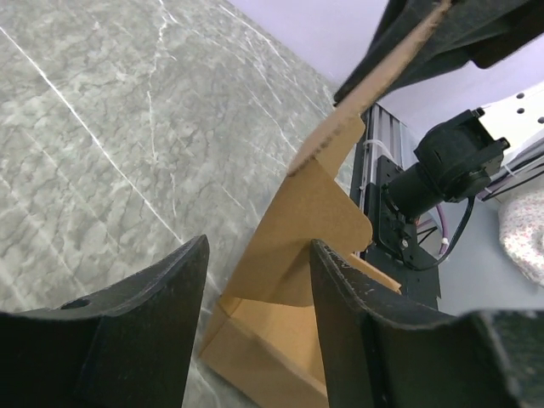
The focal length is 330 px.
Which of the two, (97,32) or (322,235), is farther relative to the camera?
(97,32)

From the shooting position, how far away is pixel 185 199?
0.957ft

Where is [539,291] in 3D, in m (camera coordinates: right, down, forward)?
(0.488, 0.155, 0.598)

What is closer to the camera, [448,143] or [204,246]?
[204,246]

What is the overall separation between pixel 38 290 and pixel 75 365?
17.7 cm

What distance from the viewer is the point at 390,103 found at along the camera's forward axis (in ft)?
2.23

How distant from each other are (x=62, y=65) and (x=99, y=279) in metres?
0.21

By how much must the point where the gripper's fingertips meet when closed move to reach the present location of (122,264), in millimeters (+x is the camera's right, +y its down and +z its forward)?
(-98, 23, 83)

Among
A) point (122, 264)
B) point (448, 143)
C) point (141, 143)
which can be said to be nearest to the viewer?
point (122, 264)

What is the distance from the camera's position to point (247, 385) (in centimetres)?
21.1

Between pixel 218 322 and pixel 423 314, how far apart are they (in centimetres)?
14.9

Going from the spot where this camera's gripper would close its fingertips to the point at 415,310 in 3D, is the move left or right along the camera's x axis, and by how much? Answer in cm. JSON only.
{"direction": "right", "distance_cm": 3.8}

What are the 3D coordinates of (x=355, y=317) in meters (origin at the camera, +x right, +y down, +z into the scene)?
(0.017, 0.023, 0.068)

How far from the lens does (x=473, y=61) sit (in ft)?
0.53

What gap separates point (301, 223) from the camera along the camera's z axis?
14.5cm

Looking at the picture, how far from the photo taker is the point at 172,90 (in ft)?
1.20

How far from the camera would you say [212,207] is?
0.30 meters

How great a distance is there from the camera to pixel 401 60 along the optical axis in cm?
11.5

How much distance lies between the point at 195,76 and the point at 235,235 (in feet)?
0.71

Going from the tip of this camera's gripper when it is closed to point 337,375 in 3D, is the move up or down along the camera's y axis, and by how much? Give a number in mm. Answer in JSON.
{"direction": "down", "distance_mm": 26}

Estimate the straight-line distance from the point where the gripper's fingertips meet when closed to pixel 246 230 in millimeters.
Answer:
162

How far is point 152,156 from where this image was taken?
29.8 cm

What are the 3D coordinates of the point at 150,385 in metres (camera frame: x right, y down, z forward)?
(-0.030, 0.045, 0.082)

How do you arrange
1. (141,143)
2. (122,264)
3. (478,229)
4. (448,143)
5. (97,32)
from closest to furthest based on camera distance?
(122,264) < (141,143) < (97,32) < (448,143) < (478,229)

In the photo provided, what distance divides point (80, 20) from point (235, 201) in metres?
0.25

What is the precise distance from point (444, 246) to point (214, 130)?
372 mm

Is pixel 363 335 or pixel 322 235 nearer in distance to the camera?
pixel 363 335
